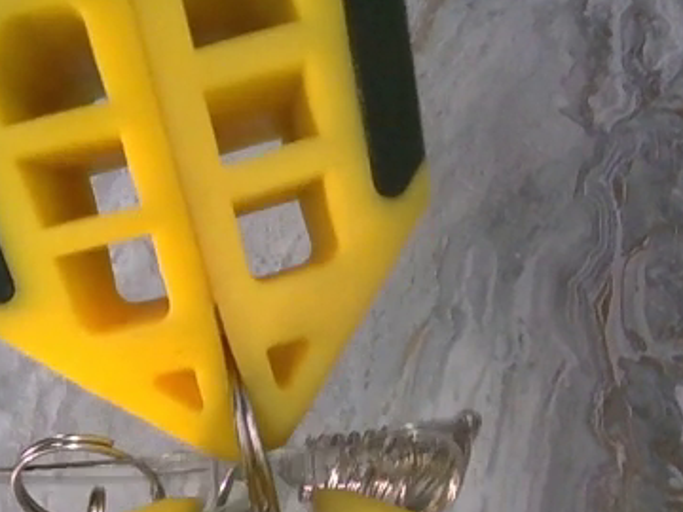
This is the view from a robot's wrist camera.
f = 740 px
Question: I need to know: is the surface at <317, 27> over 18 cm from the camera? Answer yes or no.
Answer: no

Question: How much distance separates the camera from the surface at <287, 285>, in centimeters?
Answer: 8.3

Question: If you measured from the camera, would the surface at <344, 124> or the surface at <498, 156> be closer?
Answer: surface at <344, 124>

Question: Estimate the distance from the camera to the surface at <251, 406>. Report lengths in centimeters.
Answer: 8.7

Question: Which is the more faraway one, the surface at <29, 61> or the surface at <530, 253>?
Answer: surface at <530, 253>

